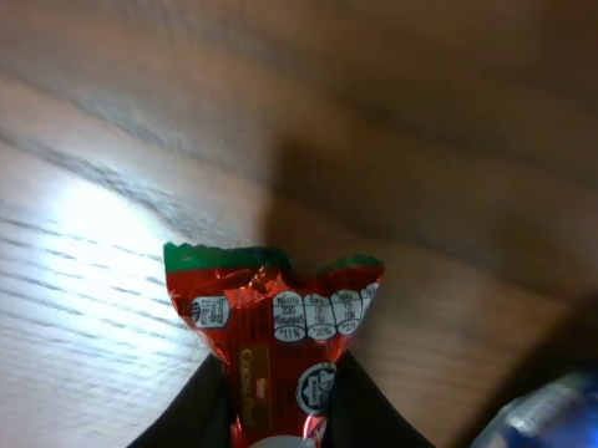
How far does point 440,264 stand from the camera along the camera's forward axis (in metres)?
0.106

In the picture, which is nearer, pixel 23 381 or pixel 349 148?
pixel 349 148

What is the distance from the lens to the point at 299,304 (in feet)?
0.246

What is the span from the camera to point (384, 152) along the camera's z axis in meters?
0.096

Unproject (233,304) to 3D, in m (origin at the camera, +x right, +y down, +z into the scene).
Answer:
(-0.012, 0.015, 0.076)

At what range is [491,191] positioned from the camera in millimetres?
100

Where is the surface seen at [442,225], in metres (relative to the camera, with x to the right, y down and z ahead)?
(0.035, 0.000, 0.102)

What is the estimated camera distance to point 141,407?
0.121 meters

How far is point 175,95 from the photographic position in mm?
89

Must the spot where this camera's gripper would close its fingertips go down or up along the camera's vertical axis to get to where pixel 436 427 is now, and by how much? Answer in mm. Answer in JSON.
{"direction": "down", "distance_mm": 28}

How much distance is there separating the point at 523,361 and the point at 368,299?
2.66 inches

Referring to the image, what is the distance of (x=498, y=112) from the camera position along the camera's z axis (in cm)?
9.3

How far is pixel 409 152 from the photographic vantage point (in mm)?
96

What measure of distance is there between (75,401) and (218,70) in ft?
0.352

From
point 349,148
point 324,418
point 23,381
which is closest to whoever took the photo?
point 324,418

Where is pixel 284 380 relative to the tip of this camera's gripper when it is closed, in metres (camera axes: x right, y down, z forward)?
(0.004, -0.006, -0.021)

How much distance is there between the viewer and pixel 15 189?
0.315ft

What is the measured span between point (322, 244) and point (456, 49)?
0.053 meters

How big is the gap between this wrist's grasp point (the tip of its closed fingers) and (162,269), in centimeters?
3.8

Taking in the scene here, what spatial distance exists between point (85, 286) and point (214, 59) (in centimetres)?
6.9

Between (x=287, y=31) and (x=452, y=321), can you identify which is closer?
(x=287, y=31)

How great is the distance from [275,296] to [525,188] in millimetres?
67

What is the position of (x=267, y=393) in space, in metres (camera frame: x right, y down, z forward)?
(-0.006, 0.031, 0.073)

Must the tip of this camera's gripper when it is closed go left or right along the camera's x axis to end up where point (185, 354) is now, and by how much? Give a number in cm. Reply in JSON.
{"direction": "left", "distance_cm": 2.6}

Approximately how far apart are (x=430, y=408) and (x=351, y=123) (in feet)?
0.288

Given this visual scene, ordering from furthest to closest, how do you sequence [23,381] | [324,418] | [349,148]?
[23,381] > [349,148] > [324,418]
